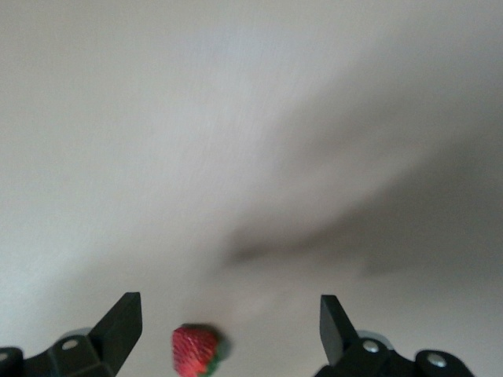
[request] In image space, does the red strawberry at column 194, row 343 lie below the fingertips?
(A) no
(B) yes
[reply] (B)
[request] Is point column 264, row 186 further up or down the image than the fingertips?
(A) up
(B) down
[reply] (A)
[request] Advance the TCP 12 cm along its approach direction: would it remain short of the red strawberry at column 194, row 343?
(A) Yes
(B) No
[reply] (B)
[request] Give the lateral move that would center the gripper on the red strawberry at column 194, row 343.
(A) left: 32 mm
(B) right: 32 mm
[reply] (A)
